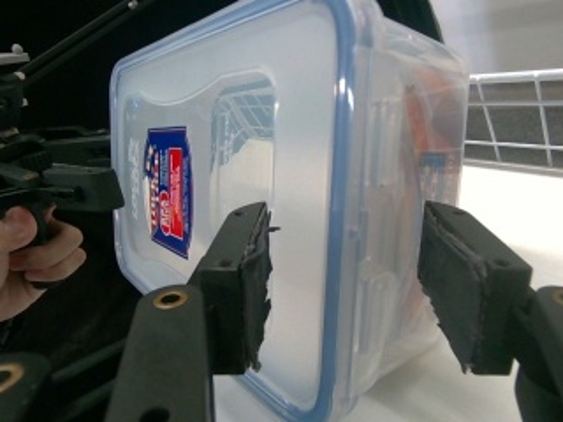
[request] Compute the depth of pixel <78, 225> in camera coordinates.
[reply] 119.5 centimeters.
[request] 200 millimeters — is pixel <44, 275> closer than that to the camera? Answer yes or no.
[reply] No.
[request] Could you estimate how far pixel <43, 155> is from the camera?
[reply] 27.9 centimeters.
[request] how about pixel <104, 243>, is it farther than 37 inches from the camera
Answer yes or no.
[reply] Yes.
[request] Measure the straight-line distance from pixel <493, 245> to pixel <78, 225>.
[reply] 129.6 centimeters.
